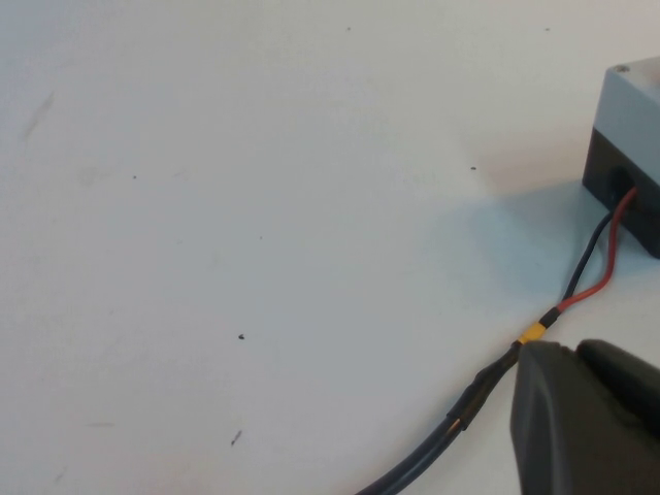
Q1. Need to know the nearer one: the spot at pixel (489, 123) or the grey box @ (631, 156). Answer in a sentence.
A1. When the spot at pixel (489, 123) and the grey box @ (631, 156) are compared by distance to the camera, the closer is the grey box @ (631, 156).

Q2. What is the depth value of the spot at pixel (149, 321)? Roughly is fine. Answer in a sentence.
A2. As far as I can tell, the spot at pixel (149, 321) is 310 mm from the camera.

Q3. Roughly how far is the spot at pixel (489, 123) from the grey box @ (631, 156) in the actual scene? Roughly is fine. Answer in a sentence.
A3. A straight line from the spot at pixel (489, 123) to the grey box @ (631, 156) would be 119 mm long.

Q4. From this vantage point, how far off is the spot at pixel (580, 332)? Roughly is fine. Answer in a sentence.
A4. From where the picture was taken, the spot at pixel (580, 332) is about 275 mm away.

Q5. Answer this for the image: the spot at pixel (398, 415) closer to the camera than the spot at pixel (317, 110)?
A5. Yes.

